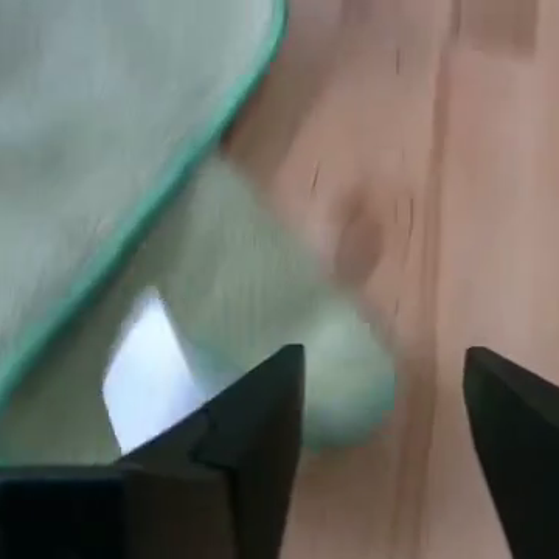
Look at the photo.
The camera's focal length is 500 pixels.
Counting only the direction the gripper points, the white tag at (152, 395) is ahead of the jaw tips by 1.2in.
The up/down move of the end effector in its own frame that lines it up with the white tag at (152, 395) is 1.0in down.
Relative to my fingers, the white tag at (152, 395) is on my left.
